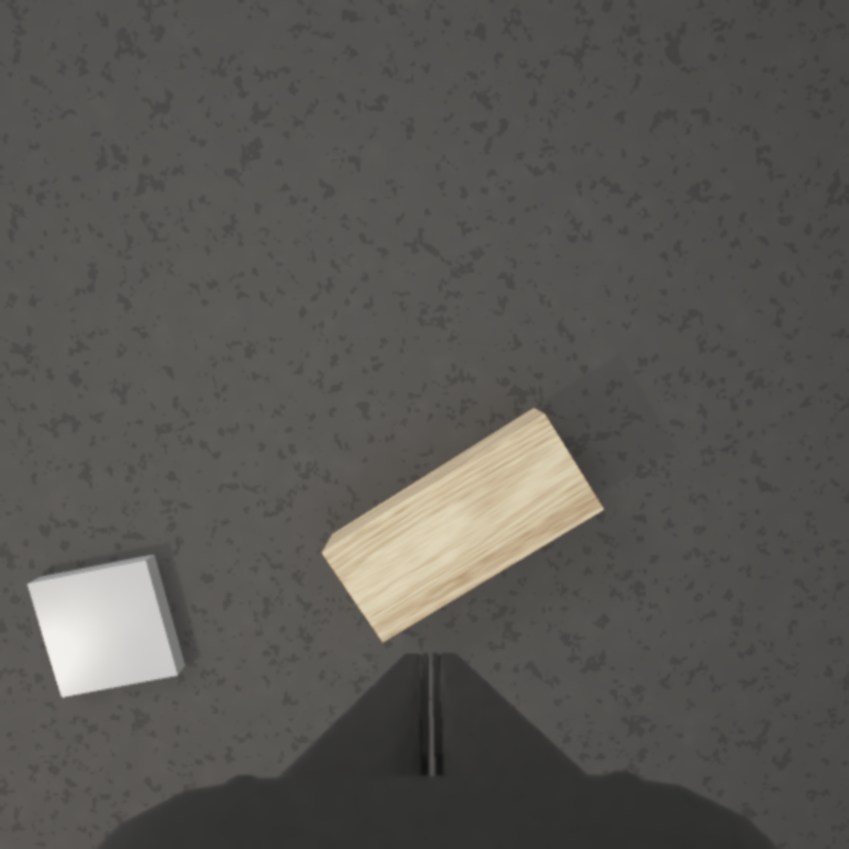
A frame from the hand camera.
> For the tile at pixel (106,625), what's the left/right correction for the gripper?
5.5 inches to the left.
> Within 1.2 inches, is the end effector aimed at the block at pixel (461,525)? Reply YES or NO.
YES.
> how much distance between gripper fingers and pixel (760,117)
9.4 inches.
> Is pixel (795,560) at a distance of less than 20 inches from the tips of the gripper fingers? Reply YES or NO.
YES.
